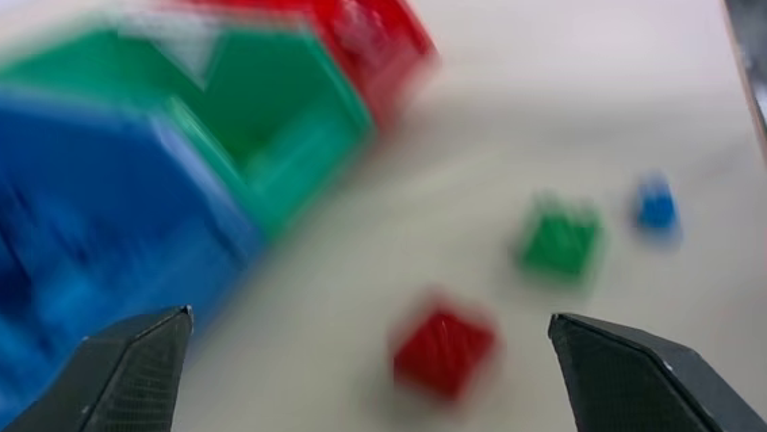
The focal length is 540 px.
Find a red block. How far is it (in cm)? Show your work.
Location: (443, 350)
Edge pixels: (417, 387), (466, 320)
Apparent span = √((466 - 417)² + (387 - 320)²) = 83 px
True span ≈ 3.2 cm
Depth = focal length × true span / apparent span = 540 × 3.2 / 83 = 20.8 cm
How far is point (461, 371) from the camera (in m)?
0.191
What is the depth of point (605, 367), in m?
0.083
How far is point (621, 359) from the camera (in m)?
0.078
